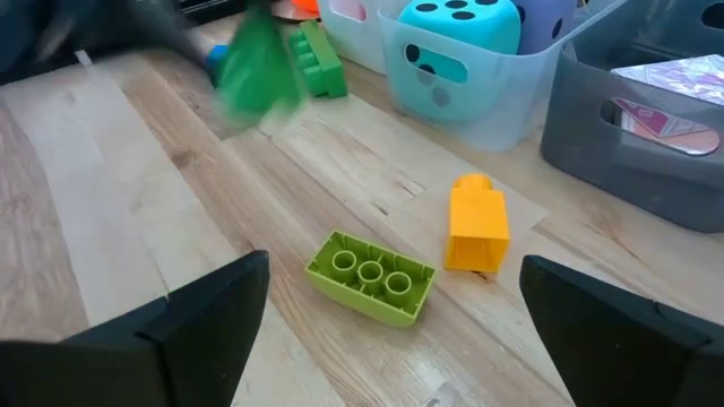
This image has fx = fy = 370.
The width across the yellow brick at column 476, row 224 works out to 3 cm.
The camera sees the lime brick at column 371, row 275 at a depth of 20 cm.
Measured along its longest side, the yellow brick at column 476, row 224 is about 6 cm.
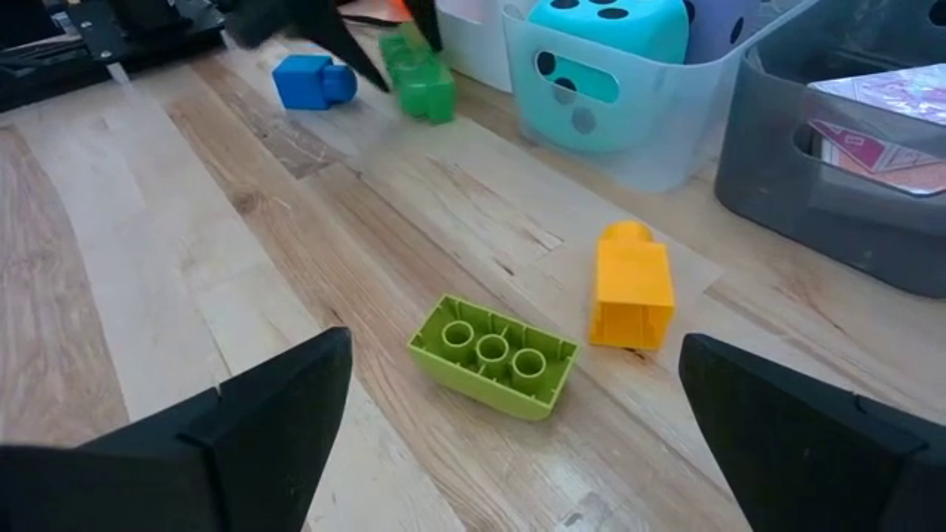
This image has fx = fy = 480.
The camera sees the yellow brick at column 633, row 288 at a depth of 20 cm.
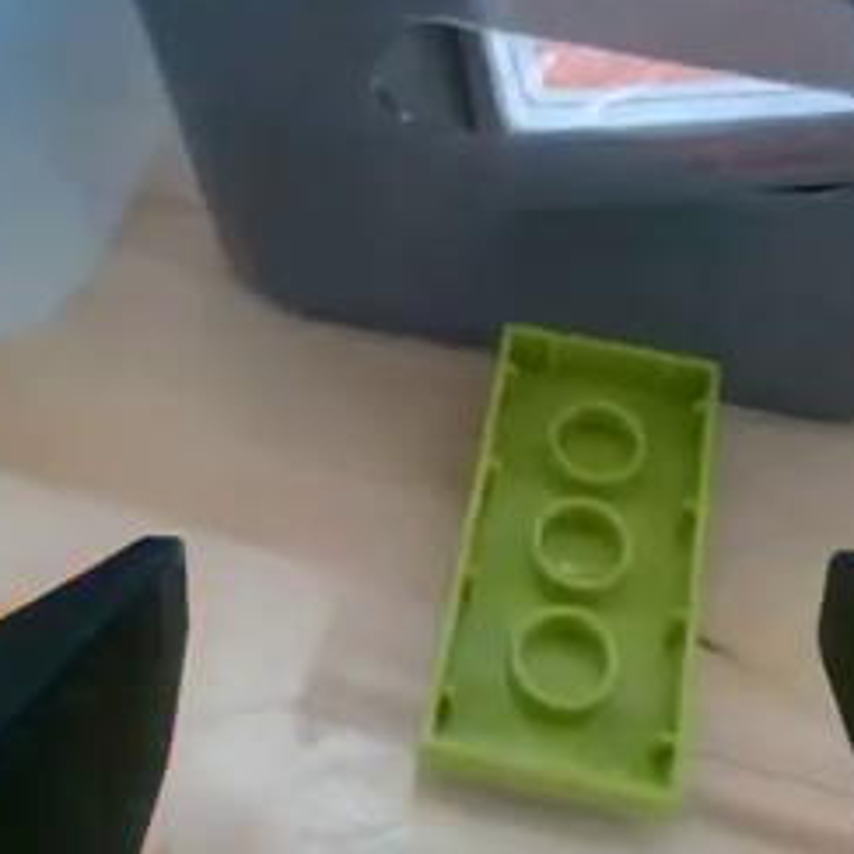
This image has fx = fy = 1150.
The camera sees the grey bin at a depth of 14 cm.
